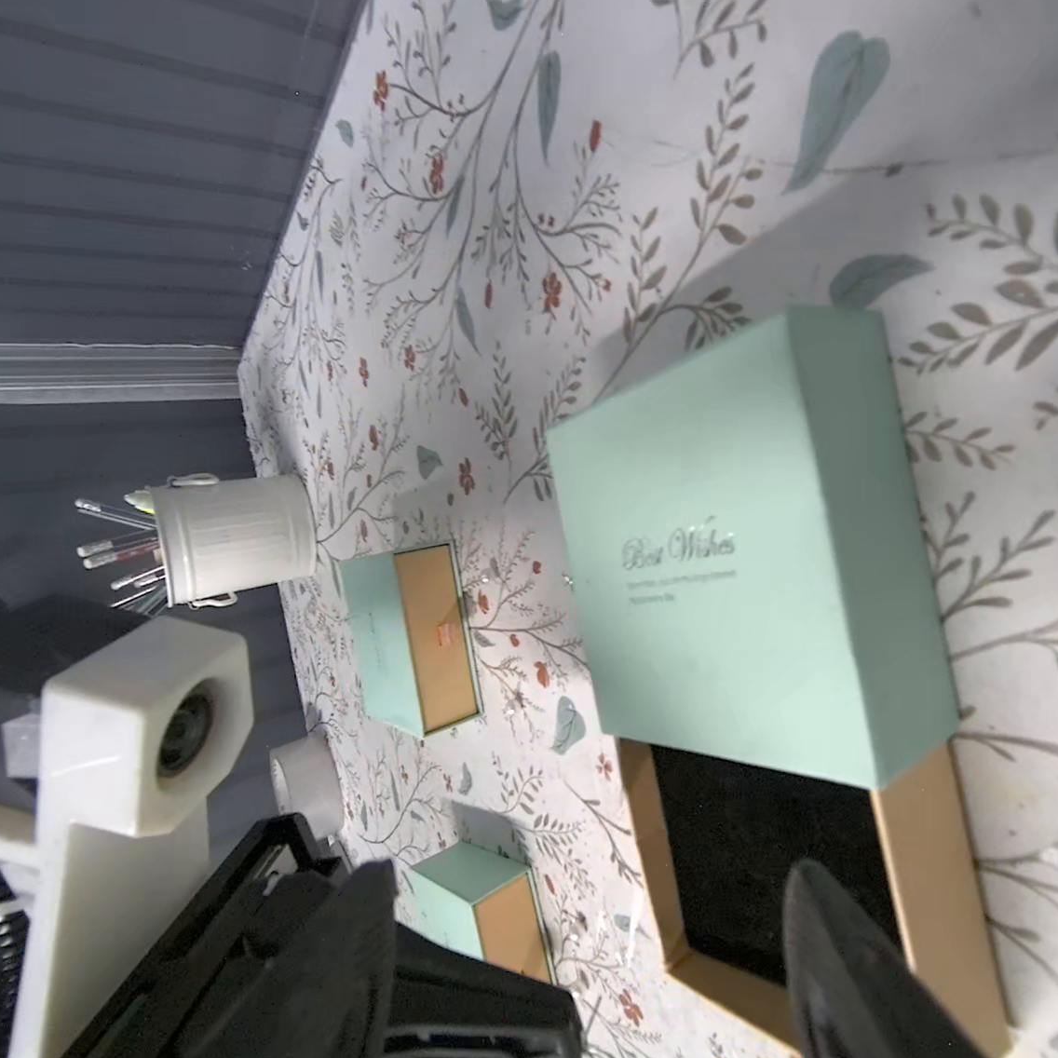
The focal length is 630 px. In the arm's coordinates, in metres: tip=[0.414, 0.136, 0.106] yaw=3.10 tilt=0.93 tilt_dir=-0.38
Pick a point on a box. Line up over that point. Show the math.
Box: pixel (754, 597)
Where the gripper would land: (829, 762)
Offset right in the image ≈ -0.020 m
Offset up in the image ≈ 0.030 m
Image right, in the arm's axes = (cos(yaw), sin(yaw)) = (cos(3.10), sin(3.10)) = (-0.999, 0.042)
Image up, in the arm's axes = (-sin(yaw), cos(yaw)) = (-0.042, -0.999)
Move = offset right · image right + offset up · image up = -0.020 · (-0.999, 0.042) + 0.030 · (-0.042, -0.999) = (0.019, -0.031) m
Goal = tip + move = (0.414, 0.136) + (0.019, -0.031) = (0.433, 0.105) m
Length of the move = √(0.019² + (-0.031)²) = 0.036 m
Lined up before the move (within 0.02 m)? 0.036 ≥ 0.02, so no
